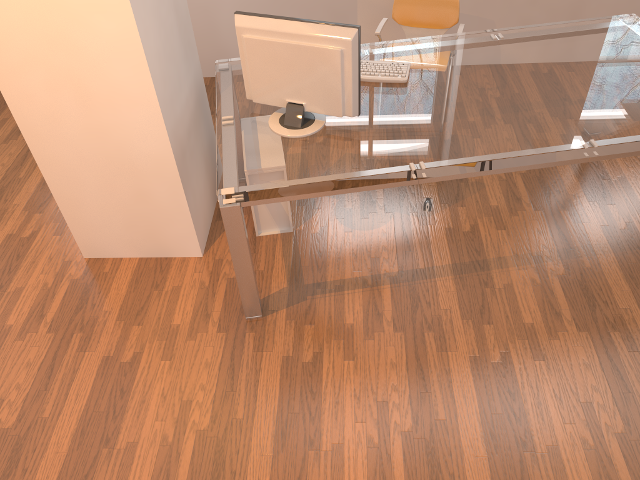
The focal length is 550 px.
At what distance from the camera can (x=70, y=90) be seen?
87.3 inches

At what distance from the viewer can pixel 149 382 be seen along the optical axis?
7.70 ft

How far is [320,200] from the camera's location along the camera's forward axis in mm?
3142

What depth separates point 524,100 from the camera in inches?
94.3

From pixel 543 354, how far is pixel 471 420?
0.46 meters

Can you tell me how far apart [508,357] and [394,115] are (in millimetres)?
1137

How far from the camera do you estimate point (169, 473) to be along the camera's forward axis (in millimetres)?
2066

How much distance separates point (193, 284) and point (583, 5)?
321cm

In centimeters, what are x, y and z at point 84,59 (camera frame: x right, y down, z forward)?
(-90, -69, 212)

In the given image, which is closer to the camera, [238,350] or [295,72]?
[295,72]

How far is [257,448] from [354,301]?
811 millimetres

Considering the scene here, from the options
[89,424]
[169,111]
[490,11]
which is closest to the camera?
[89,424]

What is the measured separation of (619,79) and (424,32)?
132 cm

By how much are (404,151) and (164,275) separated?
1374 mm

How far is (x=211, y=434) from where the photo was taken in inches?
85.4

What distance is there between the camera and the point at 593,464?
2012 millimetres

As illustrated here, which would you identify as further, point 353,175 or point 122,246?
point 122,246

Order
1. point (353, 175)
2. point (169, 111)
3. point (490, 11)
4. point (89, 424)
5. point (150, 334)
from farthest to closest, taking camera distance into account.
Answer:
point (490, 11) → point (150, 334) → point (169, 111) → point (89, 424) → point (353, 175)

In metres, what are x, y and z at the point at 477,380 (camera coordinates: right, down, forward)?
(0.65, 0.58, 2.28)

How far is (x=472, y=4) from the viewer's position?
150 inches

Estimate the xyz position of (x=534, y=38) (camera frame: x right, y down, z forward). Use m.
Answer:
(1.09, -1.02, 2.81)

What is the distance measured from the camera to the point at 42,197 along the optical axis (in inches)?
130
